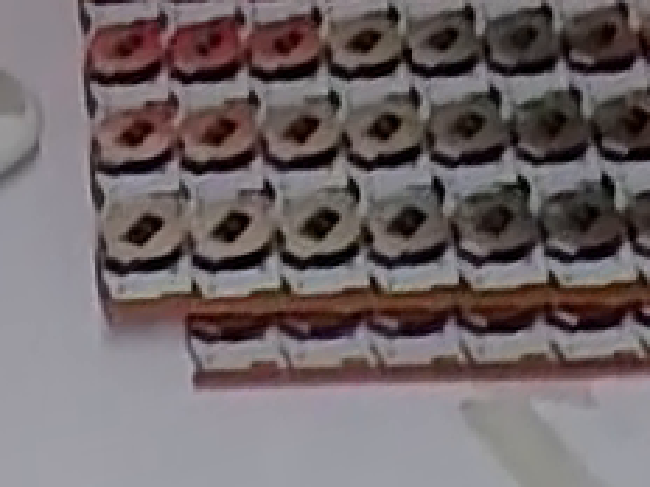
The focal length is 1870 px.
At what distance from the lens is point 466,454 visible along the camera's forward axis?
1.196ft

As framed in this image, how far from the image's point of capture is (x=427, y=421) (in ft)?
1.212

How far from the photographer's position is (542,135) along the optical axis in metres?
0.410

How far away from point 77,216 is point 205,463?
0.063 metres

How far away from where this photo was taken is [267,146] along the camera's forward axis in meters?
0.400

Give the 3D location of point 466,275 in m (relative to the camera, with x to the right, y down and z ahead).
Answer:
(0.028, 0.006, 0.381)

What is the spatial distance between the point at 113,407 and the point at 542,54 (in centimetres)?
13.4

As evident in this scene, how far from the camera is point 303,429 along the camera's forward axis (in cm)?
36.4

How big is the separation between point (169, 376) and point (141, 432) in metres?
0.015

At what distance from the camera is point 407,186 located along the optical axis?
39.6 cm

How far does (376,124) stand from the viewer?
1.336 ft

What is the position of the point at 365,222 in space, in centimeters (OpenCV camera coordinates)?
(0.8, -0.4, 38.5)

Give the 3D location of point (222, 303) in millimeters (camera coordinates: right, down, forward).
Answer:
(-20, 12, 373)

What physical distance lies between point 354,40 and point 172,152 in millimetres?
56

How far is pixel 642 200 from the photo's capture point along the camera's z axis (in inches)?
15.76

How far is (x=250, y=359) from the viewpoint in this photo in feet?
1.214
